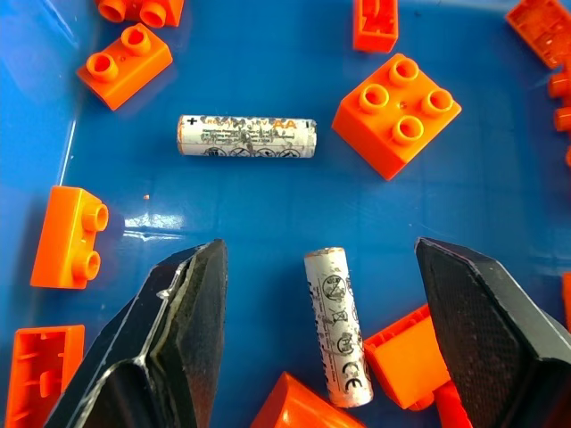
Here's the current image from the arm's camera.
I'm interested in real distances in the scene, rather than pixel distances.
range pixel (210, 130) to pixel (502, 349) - 10.2 cm
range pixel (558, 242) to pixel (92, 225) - 17.1 cm
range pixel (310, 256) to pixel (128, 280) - 6.3 cm
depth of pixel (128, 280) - 12.2 cm
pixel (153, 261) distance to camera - 12.4 cm
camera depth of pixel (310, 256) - 11.4 cm
